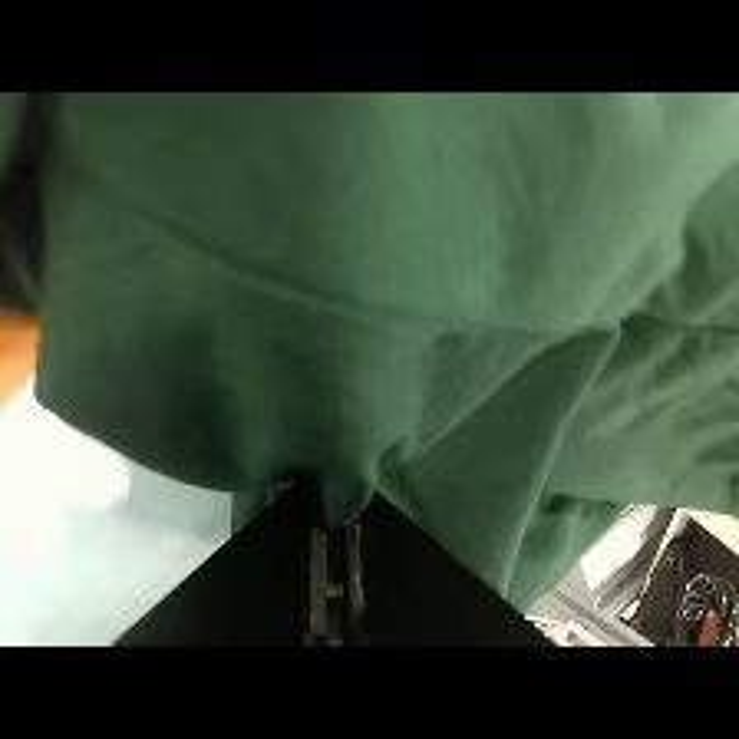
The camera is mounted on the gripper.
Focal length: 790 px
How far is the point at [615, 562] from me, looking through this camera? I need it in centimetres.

It's about 55.5 centimetres away.

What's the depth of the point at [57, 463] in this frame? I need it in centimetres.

Roughly 17.6 centimetres from the viewpoint.

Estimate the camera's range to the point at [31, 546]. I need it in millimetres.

About 181 millimetres from the camera.

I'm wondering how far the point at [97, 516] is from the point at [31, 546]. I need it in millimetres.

Roughly 16 millimetres.

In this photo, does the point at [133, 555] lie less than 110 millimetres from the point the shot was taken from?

no

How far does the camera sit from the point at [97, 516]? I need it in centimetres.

It's 19.1 centimetres away.

